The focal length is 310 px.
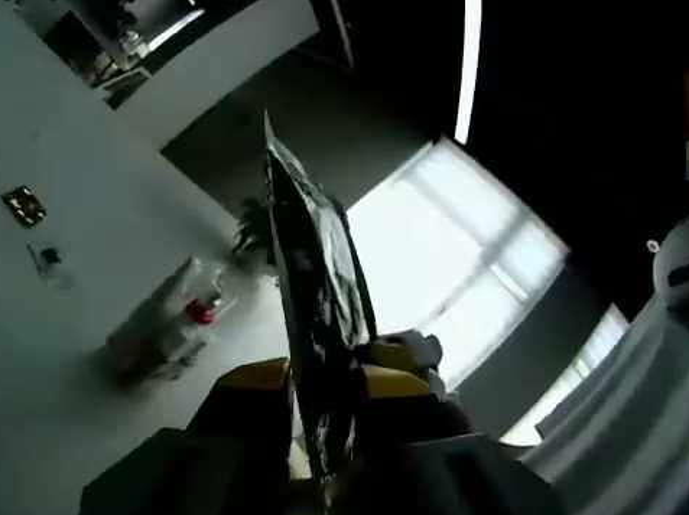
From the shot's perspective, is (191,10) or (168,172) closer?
(168,172)

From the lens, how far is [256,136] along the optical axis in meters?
3.072

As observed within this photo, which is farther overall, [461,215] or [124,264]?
[461,215]

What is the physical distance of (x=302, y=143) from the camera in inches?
119.26

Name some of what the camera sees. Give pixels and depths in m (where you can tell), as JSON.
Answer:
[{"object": "flat dark card", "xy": [314, 289], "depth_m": 0.109}, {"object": "square tag", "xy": [25, 207]}]

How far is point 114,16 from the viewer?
165.7 centimetres

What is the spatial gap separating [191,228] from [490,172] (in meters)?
2.736

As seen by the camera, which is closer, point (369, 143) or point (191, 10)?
point (369, 143)

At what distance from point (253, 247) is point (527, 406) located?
246.5 centimetres

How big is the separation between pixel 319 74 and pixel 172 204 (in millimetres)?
3206

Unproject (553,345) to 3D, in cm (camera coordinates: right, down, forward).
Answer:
(181.4, 79.8, 211.9)

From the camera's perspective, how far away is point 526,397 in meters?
2.035

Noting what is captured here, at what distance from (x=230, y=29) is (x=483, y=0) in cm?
219.1

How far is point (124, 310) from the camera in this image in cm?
35.0

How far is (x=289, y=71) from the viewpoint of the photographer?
3345 mm

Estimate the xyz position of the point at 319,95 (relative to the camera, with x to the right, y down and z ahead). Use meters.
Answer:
(-0.262, -1.859, 3.179)

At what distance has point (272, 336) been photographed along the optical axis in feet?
2.845

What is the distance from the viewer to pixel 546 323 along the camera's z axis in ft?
7.183
